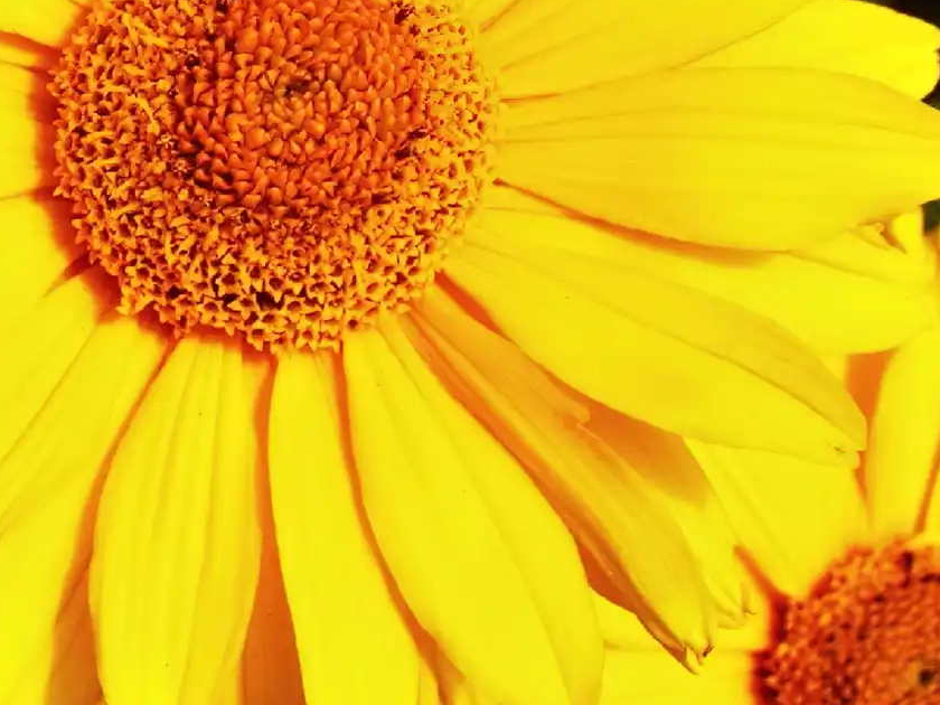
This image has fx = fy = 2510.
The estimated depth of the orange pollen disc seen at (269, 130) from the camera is 129 mm.
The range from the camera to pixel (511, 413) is 129 mm.
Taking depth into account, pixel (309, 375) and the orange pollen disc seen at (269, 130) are 13 mm apart.
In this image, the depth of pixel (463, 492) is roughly 127 mm.
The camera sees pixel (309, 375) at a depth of 132 mm.
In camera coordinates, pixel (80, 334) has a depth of 130 mm.
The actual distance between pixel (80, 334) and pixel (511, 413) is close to 23 mm.
